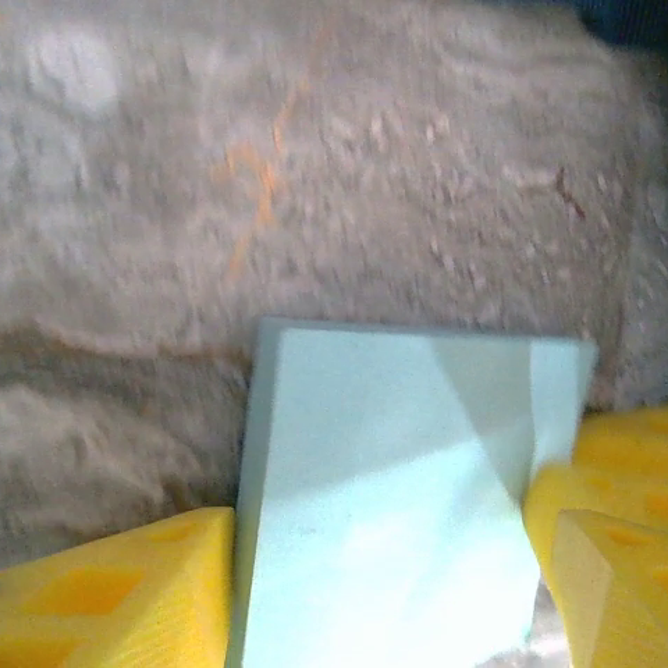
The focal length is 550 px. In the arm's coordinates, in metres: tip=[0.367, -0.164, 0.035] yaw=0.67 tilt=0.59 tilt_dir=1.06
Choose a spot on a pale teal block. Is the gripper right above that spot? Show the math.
Pale teal block: at (393, 458)
Going straight down, the gripper lands at: (381, 522)
Offset right in the image ≈ 0.002 m
Offset up in the image ≈ 0.012 m
Image right, in the arm's axes = (cos(yaw), sin(yaw)) = (cos(0.67), sin(0.67)) = (0.784, 0.621)
Image up, in the arm's axes = (-sin(yaw), cos(yaw)) = (-0.621, 0.784)
Move = offset right × image right + offset up × image up = 0.002 × (0.784, 0.621) + 0.012 × (-0.621, 0.784) = (-0.006, 0.011) m
New position = tip + move = (0.367, -0.164) + (-0.006, 0.011) = (0.361, -0.153) m
Distance to move = √((-0.006)² + 0.011²) = 0.013 m
Lined up (within 0.02 m)? 0.013 < 0.02, so yes
